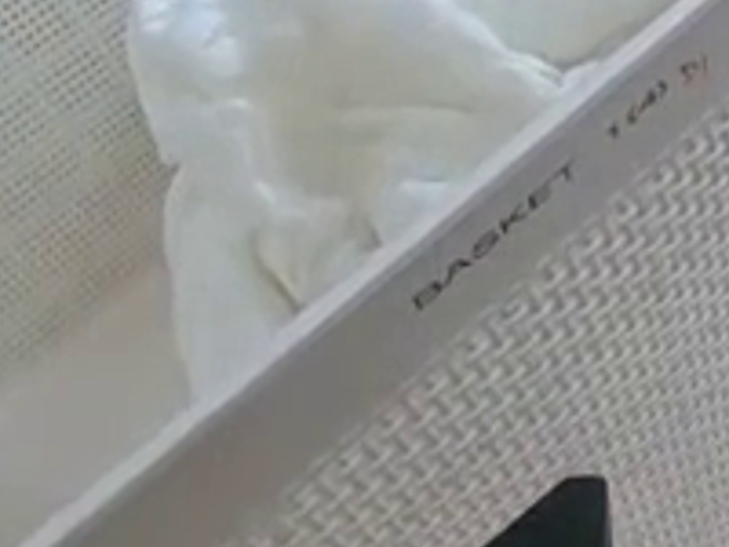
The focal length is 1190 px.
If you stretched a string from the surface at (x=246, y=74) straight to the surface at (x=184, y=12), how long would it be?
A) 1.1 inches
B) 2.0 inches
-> A
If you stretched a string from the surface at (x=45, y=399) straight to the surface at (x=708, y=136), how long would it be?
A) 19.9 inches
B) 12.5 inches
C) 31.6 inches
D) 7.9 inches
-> B
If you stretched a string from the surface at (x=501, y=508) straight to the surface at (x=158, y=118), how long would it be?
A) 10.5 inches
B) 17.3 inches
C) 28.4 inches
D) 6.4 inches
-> D
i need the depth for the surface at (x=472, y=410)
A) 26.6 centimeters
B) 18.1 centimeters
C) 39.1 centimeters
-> B
